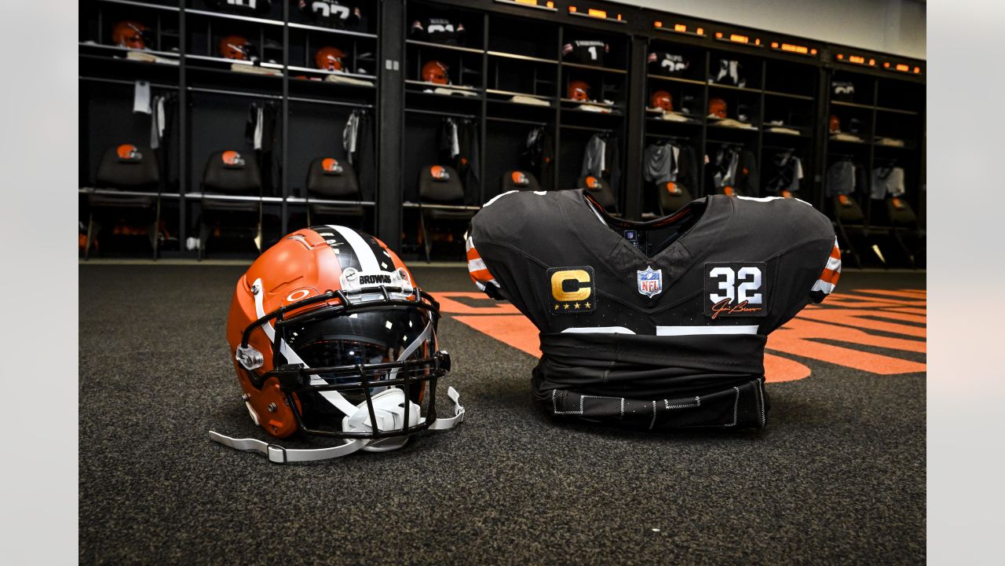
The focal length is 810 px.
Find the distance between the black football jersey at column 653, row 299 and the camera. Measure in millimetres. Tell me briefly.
Approximately 1119mm.
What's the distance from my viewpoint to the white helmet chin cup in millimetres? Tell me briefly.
It's 1000mm away.
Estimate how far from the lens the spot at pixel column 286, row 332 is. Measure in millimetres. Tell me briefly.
Depth: 992mm.
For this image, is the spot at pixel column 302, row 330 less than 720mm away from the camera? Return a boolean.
False
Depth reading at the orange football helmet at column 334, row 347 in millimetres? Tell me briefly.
About 1015mm from the camera.
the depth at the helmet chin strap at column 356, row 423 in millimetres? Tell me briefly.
Its depth is about 1001mm.
